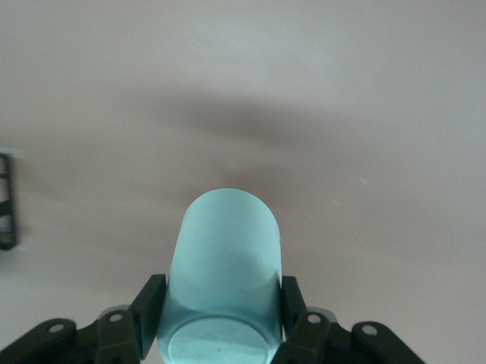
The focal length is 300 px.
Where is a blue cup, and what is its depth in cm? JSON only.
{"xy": [220, 318], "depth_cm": 11.6}
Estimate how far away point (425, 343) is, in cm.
43.5
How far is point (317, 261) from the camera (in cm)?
38.9
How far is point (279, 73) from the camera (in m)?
0.311
